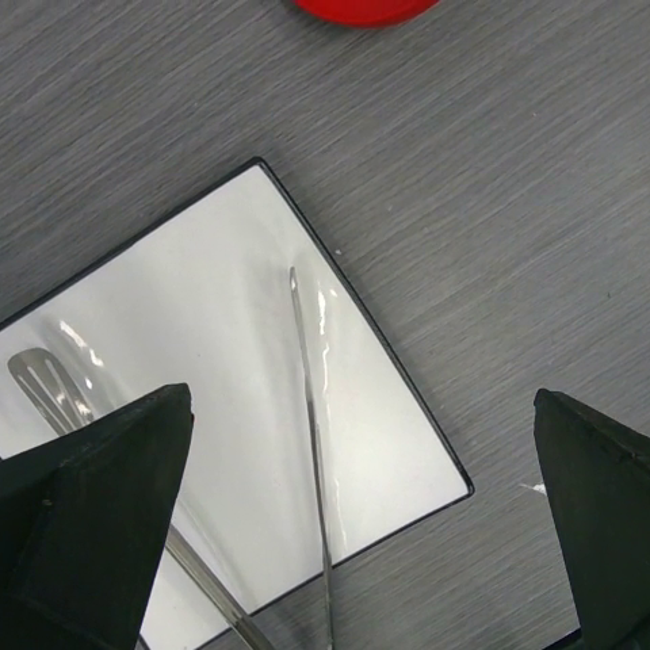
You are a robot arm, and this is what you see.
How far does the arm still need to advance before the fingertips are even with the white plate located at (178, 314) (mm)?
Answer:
Approx. 124 millimetres.
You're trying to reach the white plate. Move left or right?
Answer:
Left.
